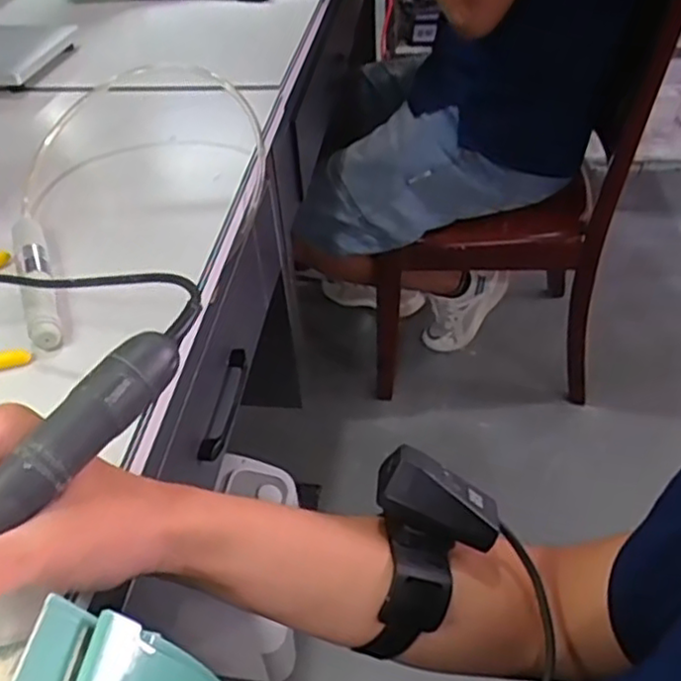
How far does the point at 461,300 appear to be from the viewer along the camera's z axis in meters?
1.620

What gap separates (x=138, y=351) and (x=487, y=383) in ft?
4.477

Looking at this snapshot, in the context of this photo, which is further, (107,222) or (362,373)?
(362,373)

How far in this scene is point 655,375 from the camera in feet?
5.078

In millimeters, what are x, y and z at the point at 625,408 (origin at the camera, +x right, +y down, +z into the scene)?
(627, 149, 1528)

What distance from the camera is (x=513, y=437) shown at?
1.502 meters

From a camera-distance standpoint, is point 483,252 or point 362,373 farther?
point 362,373

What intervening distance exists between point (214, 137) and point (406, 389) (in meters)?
0.941

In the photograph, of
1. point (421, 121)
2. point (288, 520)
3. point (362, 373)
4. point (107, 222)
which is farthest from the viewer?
point (362, 373)

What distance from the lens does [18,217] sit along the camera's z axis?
1.794 ft

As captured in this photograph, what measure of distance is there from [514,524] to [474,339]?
0.444 m

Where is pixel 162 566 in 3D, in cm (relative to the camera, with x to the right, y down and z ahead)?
(-8.1, 10.4, 31.8)

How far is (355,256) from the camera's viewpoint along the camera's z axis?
130.9cm

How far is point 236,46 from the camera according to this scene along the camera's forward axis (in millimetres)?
1000

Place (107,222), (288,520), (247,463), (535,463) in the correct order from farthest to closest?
(535,463) → (247,463) → (107,222) → (288,520)

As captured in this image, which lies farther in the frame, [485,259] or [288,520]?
[485,259]

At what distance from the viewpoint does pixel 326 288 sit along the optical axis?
192.4cm

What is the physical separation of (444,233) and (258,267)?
0.608 metres

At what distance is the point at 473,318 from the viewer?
1.660 meters

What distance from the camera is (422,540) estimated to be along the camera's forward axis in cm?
37.9

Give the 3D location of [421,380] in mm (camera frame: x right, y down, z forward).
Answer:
(186, 92, 1595)

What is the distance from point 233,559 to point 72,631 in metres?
0.099

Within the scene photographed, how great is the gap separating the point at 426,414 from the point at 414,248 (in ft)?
1.336
